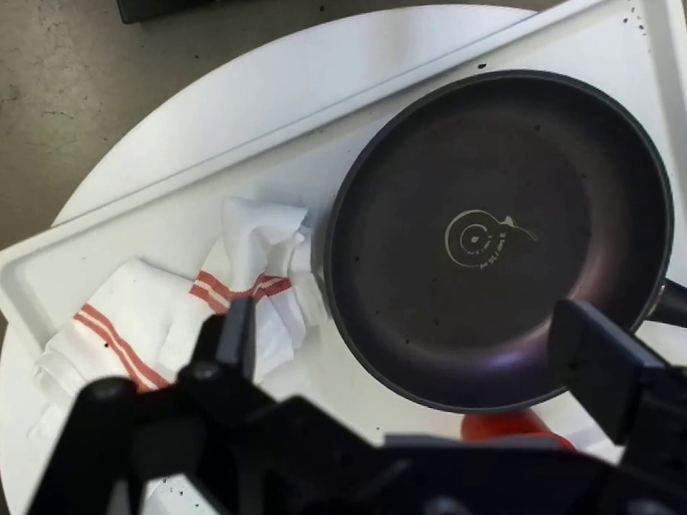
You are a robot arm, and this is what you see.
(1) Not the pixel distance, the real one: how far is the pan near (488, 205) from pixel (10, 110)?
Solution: approximately 109.2 centimetres
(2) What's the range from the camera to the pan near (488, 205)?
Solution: approximately 52.9 centimetres
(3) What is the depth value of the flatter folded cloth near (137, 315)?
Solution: approximately 49.4 centimetres
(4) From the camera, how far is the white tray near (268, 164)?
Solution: approximately 49.8 centimetres
